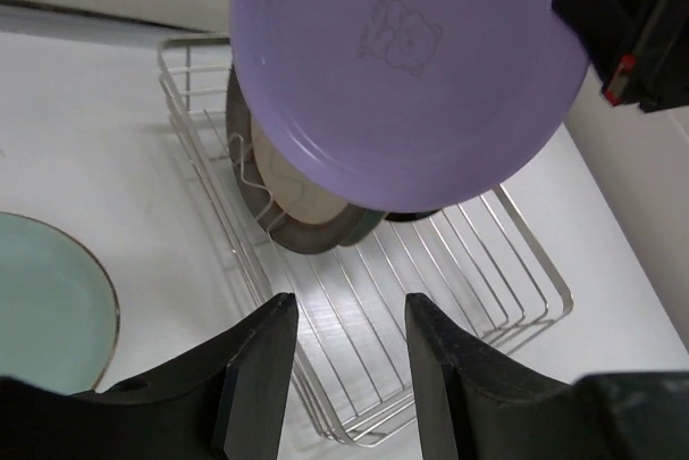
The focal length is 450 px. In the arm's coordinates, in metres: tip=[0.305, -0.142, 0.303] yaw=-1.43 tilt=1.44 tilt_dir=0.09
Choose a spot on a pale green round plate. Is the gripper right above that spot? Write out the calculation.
Pale green round plate: pixel (45, 302)
Going straight down, the gripper lands at: (222, 430)
Error right in the picture ≈ -0.157 m
Error up in the picture ≈ 0.086 m
Picture right, in the arm's axes = (cos(yaw), sin(yaw)) = (cos(-1.43), sin(-1.43)) = (0.140, -0.990)
Picture up, in the arm's axes = (-sin(yaw), cos(yaw)) = (0.990, 0.140)
Move = error right × picture right + error up × picture up = -0.157 × (0.140, -0.990) + 0.086 × (0.990, 0.140) = (0.063, 0.167) m
Target = tip + move = (0.305, -0.142) + (0.063, 0.167) = (0.368, 0.025) m
Distance to move = √(0.063² + 0.167²) = 0.178 m
Lined up (within 0.02 m)? 0.178 ≥ 0.02, so no
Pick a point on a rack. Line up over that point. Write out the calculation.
Rack: pixel (477, 291)
Going straight down, the gripper lands at: (222, 430)
Error right in the picture ≈ 0.287 m
Error up in the picture ≈ 0.185 m
Picture right, in the arm's axes = (cos(yaw), sin(yaw)) = (cos(-1.43), sin(-1.43)) = (0.140, -0.990)
Picture up, in the arm's axes = (-sin(yaw), cos(yaw)) = (0.990, 0.140)
Move = error right × picture right + error up × picture up = 0.287 × (0.140, -0.990) + 0.185 × (0.990, 0.140) = (0.223, -0.258) m
Target = tip + move = (0.305, -0.142) + (0.223, -0.258) = (0.528, -0.400) m
Distance to move = √(0.223² + (-0.258)²) = 0.341 m
Lined up before moving (within 0.02 m)? 0.341 ≥ 0.02, so no
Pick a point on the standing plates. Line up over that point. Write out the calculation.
Standing plates: pixel (301, 217)
Going straight down, the gripper lands at: (222, 430)
Error right in the picture ≈ 0.034 m
Error up in the picture ≈ 0.182 m
Picture right, in the arm's axes = (cos(yaw), sin(yaw)) = (cos(-1.43), sin(-1.43)) = (0.140, -0.990)
Picture up, in the arm's axes = (-sin(yaw), cos(yaw)) = (0.990, 0.140)
Move = error right × picture right + error up × picture up = 0.034 × (0.140, -0.990) + 0.182 × (0.990, 0.140) = (0.185, -0.008) m
Target = tip + move = (0.305, -0.142) + (0.185, -0.008) = (0.490, -0.150) m
Distance to move = √(0.185² + (-0.008)²) = 0.185 m
Lined up before moving (within 0.02 m)? 0.185 ≥ 0.02, so no
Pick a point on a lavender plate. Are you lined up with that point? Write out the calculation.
Lavender plate: pixel (409, 75)
Going straight down, the gripper lands at: (222, 430)
Error right in the picture ≈ 0.040 m
Error up in the picture ≈ 0.155 m
Picture right, in the arm's axes = (cos(yaw), sin(yaw)) = (cos(-1.43), sin(-1.43)) = (0.140, -0.990)
Picture up, in the arm's axes = (-sin(yaw), cos(yaw)) = (0.990, 0.140)
Move = error right × picture right + error up × picture up = 0.040 × (0.140, -0.990) + 0.155 × (0.990, 0.140) = (0.159, -0.018) m
Target = tip + move = (0.305, -0.142) + (0.159, -0.018) = (0.464, -0.160) m
Distance to move = √(0.159² + (-0.018)²) = 0.160 m
Lined up (within 0.02 m)? 0.160 ≥ 0.02, so no
